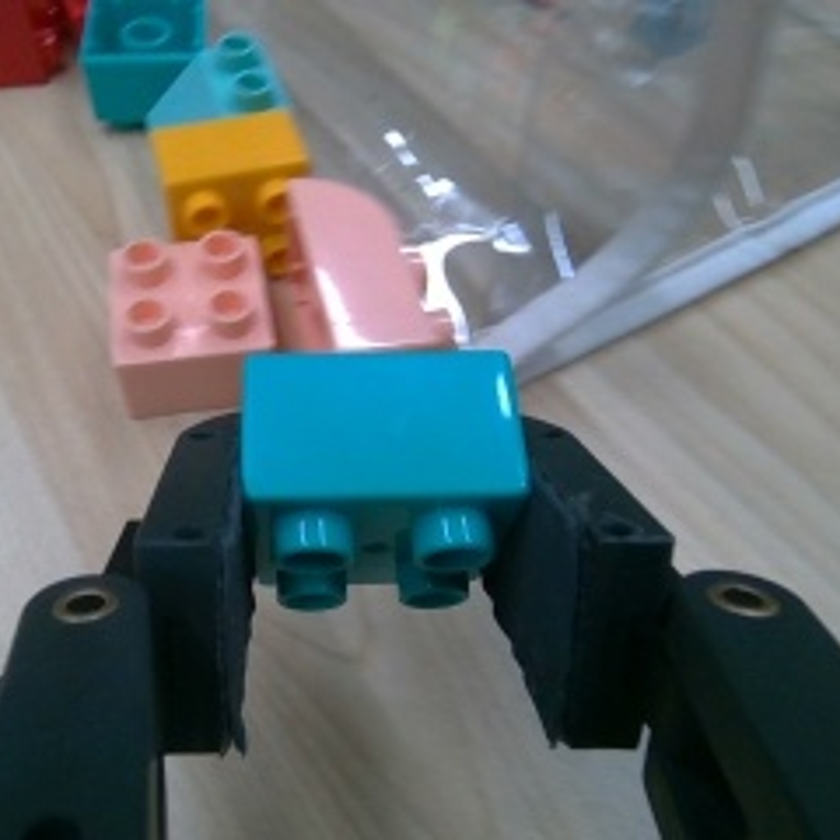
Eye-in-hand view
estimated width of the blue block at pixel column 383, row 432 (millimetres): 30
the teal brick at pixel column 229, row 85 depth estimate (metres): 0.180
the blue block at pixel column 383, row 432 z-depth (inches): 3.2
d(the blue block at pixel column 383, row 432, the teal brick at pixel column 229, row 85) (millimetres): 130
